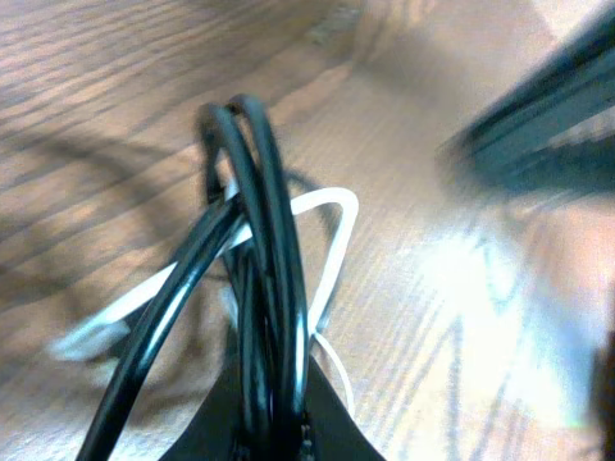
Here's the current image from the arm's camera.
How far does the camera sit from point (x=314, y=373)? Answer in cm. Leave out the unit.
8.3
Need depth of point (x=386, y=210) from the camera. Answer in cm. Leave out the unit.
30.5
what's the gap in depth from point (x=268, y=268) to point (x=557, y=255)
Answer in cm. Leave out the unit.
37.0
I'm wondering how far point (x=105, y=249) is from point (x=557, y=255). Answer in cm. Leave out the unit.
43.8
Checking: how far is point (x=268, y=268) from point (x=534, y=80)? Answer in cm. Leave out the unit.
9.6
